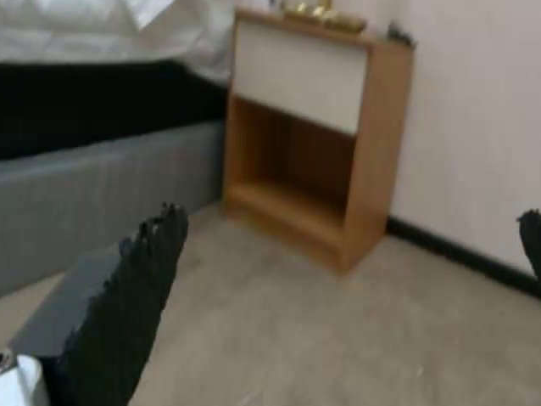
between the spot at pixel (x=367, y=307) and the spot at pixel (x=454, y=227) which is further from camera
Answer:
the spot at pixel (x=454, y=227)
camera to the spot at pixel (x=503, y=59) distance pls
Answer:
around 101.0 centimeters
Which is nearer in depth, the spot at pixel (x=464, y=14) or the spot at pixel (x=67, y=52)?
Answer:
the spot at pixel (x=67, y=52)
The spot at pixel (x=193, y=22) is how far from the camera?
Answer:
around 94.9 centimeters
does the spot at pixel (x=498, y=56) exceed 55 centimeters in distance from the camera
Answer:
yes
Distance from the spot at pixel (x=503, y=59) to the spot at pixel (x=498, y=56)?
Answer:
around 1.4 centimeters
Please estimate how far the spot at pixel (x=454, y=227) lies from the spot at pixel (x=67, y=52).
Answer:
around 98.9 centimeters
